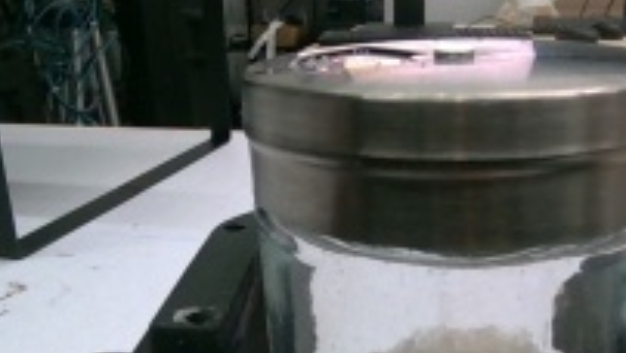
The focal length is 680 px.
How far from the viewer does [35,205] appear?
361mm

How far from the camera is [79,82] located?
2377 millimetres

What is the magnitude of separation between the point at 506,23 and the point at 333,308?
1.650m

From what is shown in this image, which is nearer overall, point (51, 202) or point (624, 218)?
point (624, 218)

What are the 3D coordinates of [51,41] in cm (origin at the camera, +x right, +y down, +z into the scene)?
(-84.1, -43.4, 231.3)

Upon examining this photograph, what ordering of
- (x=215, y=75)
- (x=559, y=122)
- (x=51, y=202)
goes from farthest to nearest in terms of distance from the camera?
(x=215, y=75)
(x=51, y=202)
(x=559, y=122)

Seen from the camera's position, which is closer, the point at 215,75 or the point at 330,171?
the point at 330,171

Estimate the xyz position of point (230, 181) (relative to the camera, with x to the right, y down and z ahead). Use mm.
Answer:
(-45, 3, 383)

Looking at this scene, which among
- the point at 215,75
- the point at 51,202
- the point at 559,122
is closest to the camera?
the point at 559,122

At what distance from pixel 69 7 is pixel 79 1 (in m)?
0.051

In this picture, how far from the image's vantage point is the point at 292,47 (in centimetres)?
311.4

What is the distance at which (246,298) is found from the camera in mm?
81

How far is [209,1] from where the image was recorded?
0.456m

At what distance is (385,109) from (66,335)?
20.6cm

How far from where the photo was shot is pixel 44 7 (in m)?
2.365

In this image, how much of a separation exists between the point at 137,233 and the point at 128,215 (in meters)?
0.029

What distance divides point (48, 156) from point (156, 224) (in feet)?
0.568

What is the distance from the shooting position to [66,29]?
237.6 cm

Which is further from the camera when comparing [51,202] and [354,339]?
[51,202]

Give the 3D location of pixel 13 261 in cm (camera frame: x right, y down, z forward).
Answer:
(-12.2, 3.6, 28.9)

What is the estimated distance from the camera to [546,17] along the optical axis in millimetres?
1554

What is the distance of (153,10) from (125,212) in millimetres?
2290

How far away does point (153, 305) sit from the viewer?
0.798 ft
